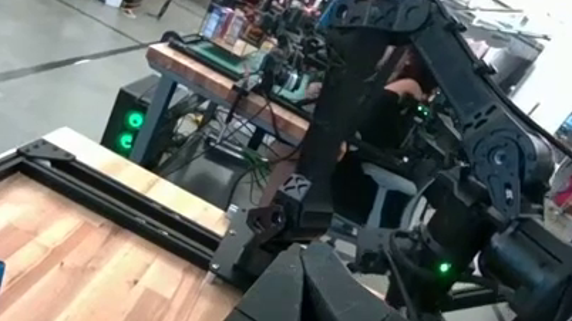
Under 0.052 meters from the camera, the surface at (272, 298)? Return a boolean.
False

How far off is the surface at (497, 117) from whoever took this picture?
0.44 meters

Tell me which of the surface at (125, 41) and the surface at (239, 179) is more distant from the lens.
The surface at (125, 41)

